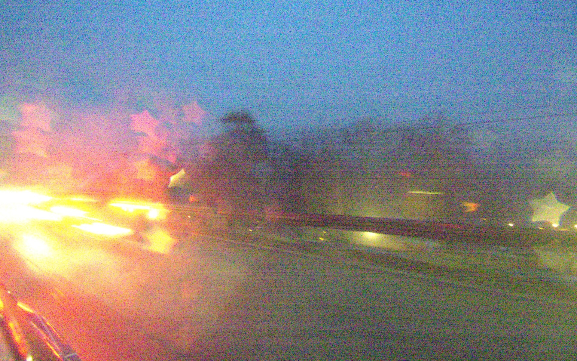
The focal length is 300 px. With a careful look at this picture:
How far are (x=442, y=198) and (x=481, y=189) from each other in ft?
17.7

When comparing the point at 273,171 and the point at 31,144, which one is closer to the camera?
the point at 31,144

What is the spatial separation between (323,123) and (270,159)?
2950 centimetres

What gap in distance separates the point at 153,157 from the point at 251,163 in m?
36.9

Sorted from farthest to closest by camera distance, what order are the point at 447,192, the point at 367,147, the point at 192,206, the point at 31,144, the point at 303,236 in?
the point at 303,236
the point at 367,147
the point at 447,192
the point at 192,206
the point at 31,144

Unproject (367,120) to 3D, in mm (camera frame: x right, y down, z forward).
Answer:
(13827, -9469, 49751)

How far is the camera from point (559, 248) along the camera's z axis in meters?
4.18

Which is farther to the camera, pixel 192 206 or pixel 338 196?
pixel 338 196

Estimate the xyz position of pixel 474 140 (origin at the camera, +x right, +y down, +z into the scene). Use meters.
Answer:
(31.51, -6.20, 49.68)

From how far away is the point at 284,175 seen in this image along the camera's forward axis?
7034 cm

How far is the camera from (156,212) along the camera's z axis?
6047mm

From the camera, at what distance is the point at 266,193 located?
3381cm

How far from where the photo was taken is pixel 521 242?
177 inches

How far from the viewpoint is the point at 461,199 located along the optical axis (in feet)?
139

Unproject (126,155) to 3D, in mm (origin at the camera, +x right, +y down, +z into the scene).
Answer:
(-12618, -1835, 23964)

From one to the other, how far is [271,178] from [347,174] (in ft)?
62.7

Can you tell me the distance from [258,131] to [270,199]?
26.2 ft

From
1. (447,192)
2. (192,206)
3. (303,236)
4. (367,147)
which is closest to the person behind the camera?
(192,206)

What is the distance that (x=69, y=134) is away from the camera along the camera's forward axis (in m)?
3.47

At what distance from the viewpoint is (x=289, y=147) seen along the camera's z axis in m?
60.7

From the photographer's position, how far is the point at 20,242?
327 inches

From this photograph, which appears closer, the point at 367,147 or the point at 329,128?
the point at 367,147

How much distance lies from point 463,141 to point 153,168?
2195 inches
